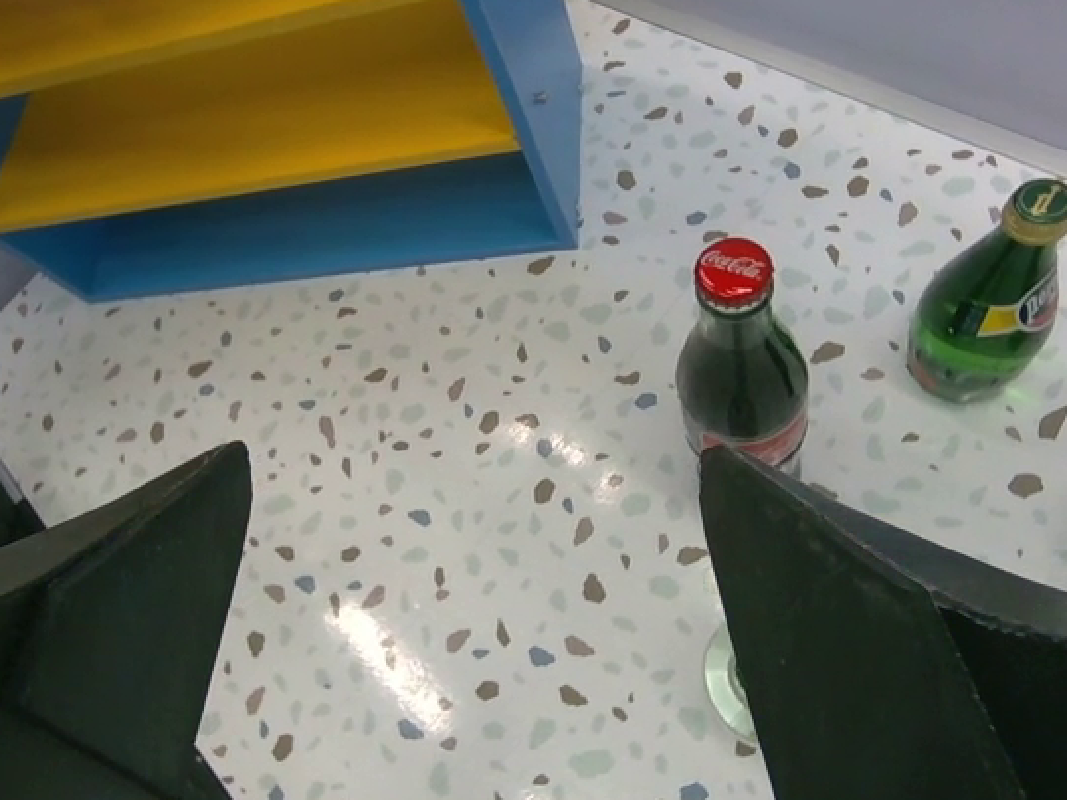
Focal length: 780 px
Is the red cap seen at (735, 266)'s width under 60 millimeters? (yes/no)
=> Yes.
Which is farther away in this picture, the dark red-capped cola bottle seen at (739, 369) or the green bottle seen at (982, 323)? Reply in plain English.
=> In terms of distance to the camera, between the dark red-capped cola bottle seen at (739, 369) and the green bottle seen at (982, 323) the larger belongs to the green bottle.
